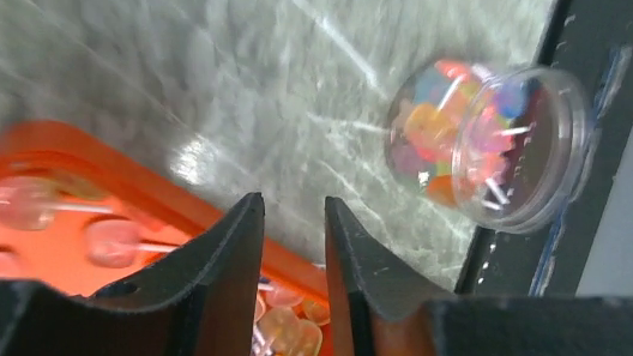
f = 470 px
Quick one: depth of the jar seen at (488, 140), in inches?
9.7in.

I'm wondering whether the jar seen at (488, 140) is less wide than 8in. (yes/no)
Yes.

